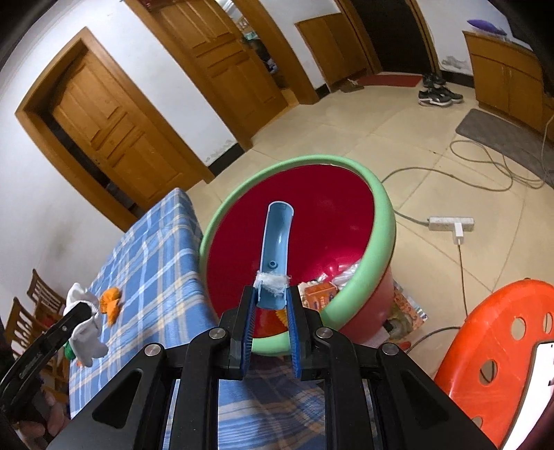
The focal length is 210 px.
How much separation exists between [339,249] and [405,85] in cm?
202.2

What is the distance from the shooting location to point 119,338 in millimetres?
229

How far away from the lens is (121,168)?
1.673m

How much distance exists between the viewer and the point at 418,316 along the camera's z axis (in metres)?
0.291

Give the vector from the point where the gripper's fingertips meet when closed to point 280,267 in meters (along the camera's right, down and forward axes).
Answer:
(0.004, -0.017, 0.004)

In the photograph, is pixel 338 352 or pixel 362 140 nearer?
pixel 338 352

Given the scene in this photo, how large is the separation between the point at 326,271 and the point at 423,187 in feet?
2.178

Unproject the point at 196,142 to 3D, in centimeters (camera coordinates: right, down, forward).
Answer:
(-63.8, -79.4, 159.7)

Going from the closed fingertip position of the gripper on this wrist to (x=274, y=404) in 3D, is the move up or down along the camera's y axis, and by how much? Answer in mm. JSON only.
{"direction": "down", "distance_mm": 107}

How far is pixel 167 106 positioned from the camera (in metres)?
1.309

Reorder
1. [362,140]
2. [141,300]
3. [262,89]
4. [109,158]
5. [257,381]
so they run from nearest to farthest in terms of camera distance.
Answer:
[257,381] → [141,300] → [362,140] → [109,158] → [262,89]

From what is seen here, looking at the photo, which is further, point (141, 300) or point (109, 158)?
point (109, 158)

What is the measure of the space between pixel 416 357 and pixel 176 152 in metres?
2.143

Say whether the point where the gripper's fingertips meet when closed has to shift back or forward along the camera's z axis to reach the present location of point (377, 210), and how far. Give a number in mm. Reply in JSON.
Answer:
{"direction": "forward", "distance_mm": 23}

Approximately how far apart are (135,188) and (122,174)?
0.699ft

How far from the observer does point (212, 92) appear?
4.701ft

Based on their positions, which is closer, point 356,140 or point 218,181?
point 356,140

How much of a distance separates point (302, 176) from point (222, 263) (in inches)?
6.64

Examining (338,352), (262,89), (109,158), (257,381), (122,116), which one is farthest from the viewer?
(262,89)

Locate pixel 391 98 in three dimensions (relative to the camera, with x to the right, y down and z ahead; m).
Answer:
(0.960, -1.117, 1.266)

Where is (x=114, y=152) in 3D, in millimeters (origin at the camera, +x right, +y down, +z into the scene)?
(-1528, -815, 1541)

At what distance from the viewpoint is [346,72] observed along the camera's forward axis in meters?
1.752

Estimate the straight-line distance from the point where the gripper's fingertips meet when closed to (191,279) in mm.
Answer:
128

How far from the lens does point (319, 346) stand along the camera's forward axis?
0.241 ft

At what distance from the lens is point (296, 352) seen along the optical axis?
0.073 metres

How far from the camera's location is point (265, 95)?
196.9 cm

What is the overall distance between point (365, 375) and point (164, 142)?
2079 millimetres
